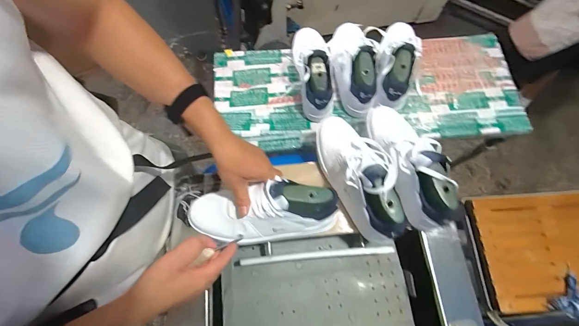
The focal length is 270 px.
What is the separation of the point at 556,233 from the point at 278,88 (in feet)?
2.688

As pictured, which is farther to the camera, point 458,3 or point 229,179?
point 458,3

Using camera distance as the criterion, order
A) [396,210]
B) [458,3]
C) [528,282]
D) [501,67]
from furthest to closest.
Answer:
[458,3] > [501,67] > [528,282] > [396,210]

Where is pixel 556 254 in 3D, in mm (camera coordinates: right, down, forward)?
(673, 231, 690)

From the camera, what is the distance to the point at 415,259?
583 millimetres

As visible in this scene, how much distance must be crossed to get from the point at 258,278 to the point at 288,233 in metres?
0.164

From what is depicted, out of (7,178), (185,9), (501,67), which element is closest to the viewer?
(7,178)

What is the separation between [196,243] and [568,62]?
1.315 meters

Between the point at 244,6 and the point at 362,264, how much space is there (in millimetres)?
958

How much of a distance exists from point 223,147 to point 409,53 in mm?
497

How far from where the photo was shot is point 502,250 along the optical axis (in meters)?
0.696

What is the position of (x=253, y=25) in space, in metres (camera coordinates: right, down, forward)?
(-0.143, -0.541, 1.075)

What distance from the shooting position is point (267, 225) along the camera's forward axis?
0.493 meters

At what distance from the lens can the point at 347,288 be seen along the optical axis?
1.967ft

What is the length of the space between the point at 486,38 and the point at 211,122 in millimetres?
856

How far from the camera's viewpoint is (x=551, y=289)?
0.655 meters

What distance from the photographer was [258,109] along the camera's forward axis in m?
0.746

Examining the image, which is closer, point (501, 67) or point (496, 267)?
point (496, 267)

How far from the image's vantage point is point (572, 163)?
1.399m

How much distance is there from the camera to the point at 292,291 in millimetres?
598

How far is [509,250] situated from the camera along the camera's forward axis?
27.46 inches

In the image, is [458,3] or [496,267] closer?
[496,267]

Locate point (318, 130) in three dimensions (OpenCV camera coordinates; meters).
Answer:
(0.063, -0.070, 0.590)
